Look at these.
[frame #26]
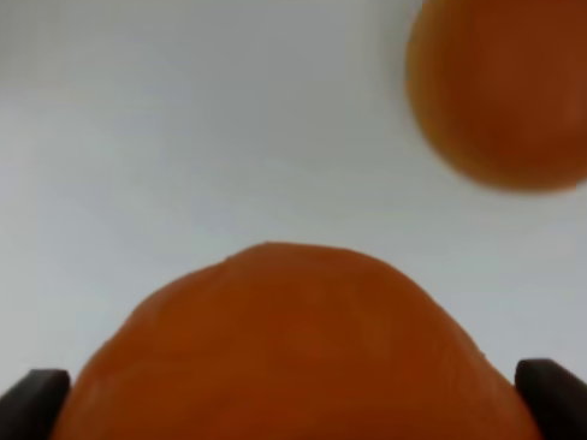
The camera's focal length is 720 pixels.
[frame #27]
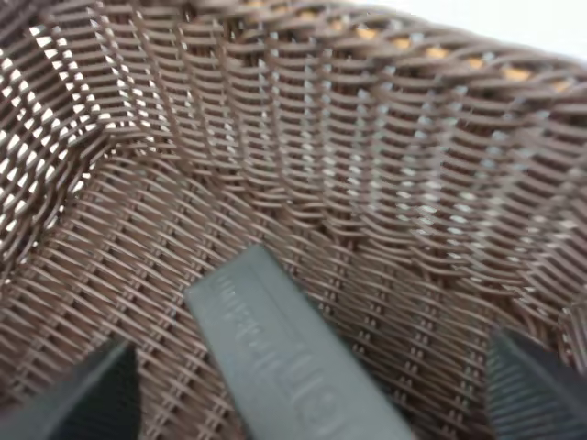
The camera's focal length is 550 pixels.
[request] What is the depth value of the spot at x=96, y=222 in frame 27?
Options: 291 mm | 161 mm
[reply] 291 mm
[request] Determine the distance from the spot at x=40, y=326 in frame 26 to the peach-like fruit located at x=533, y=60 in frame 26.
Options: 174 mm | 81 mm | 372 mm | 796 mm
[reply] 174 mm
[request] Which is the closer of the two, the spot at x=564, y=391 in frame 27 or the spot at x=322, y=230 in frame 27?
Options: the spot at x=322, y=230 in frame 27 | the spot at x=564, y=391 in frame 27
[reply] the spot at x=564, y=391 in frame 27
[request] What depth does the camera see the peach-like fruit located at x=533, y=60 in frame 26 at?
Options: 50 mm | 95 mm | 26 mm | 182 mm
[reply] 182 mm
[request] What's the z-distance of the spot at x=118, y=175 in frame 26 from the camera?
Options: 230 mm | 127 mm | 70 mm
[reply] 230 mm
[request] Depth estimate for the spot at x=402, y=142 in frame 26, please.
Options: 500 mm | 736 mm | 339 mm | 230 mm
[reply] 230 mm
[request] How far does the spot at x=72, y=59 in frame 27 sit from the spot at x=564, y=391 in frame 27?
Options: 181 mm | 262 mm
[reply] 262 mm
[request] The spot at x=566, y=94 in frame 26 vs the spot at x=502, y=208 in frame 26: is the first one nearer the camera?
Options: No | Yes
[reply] Yes
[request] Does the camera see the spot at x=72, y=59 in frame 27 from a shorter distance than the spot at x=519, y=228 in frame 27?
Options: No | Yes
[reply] No
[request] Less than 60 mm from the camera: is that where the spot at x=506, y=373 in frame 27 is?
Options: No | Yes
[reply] No
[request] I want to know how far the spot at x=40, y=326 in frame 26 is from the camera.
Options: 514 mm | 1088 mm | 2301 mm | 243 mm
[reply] 243 mm
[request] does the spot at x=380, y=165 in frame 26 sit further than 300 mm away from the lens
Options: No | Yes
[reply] No
